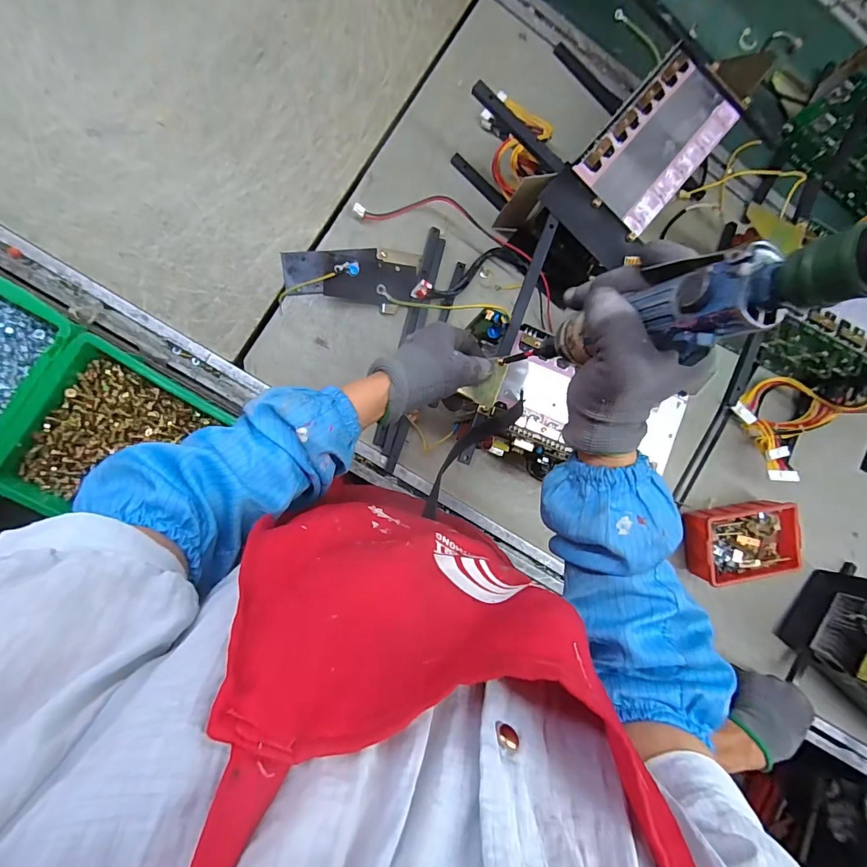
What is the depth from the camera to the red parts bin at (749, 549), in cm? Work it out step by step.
Edges: (683, 544), (802, 544)
True size across the view: about 17.0 cm
Size in pixels = 802 - 683 = 119 px
Focal length: about 430 px
Depth = focal length * true size / size in pixels = 430 * 17.0 / 119 = 61.4 cm
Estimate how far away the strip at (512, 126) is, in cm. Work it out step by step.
Edges: (472, 86), (558, 172)
True size across the view: about 13.0 cm
Size in pixels = sqrt((558 - 472)^2 + (172 - 86)^2) = 122 px
Depth = focal length * true size / size in pixels = 430 * 13.0 / 122 = 45.8 cm
